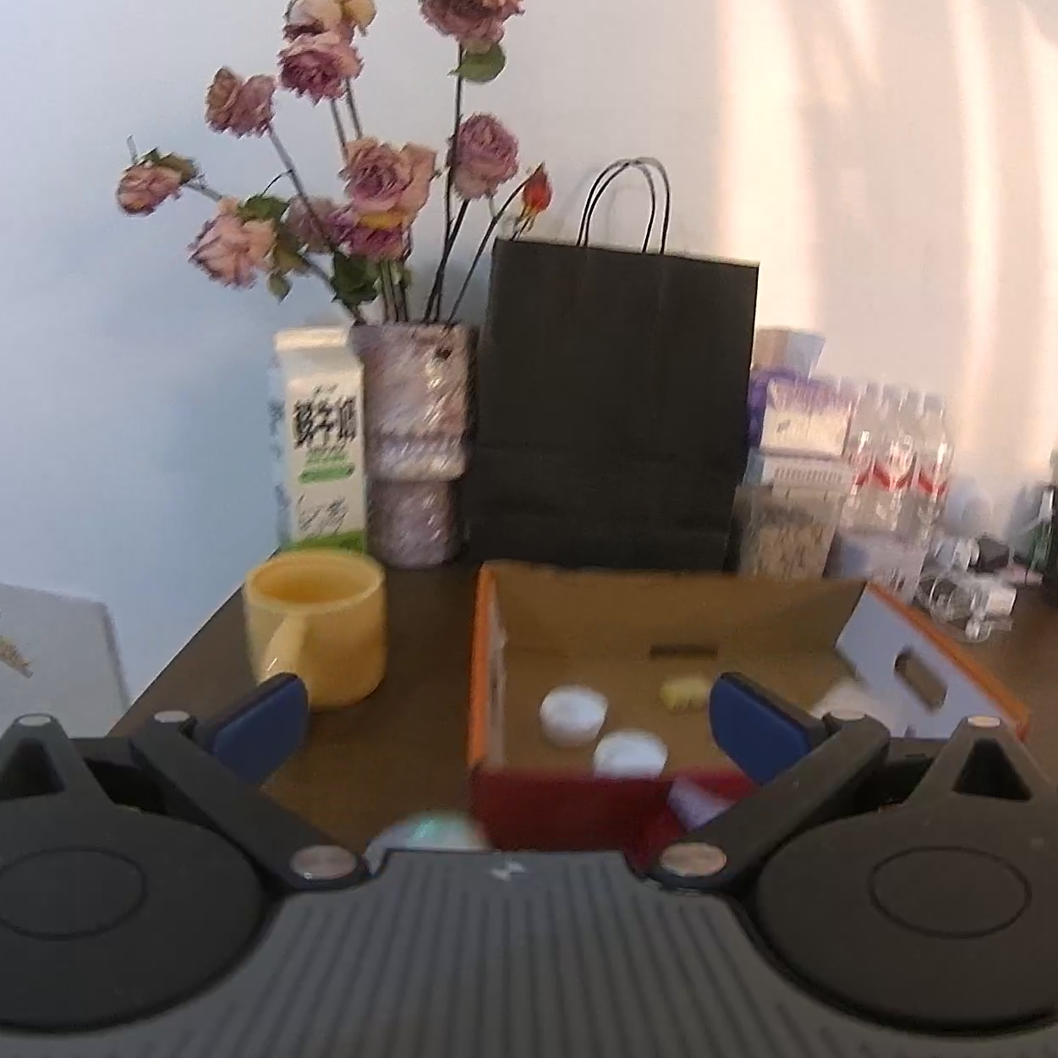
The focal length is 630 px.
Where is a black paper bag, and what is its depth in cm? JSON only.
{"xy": [611, 357], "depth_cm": 57.0}
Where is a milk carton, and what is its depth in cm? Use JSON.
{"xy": [315, 372], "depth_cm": 52.8}
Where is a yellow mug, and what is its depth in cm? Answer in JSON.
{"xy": [334, 651], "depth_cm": 38.6}
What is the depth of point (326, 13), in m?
0.370
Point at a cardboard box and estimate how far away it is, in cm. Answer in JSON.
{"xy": [545, 628], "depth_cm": 48.6}
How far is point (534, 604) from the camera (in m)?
0.479
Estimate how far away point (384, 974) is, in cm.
4.3
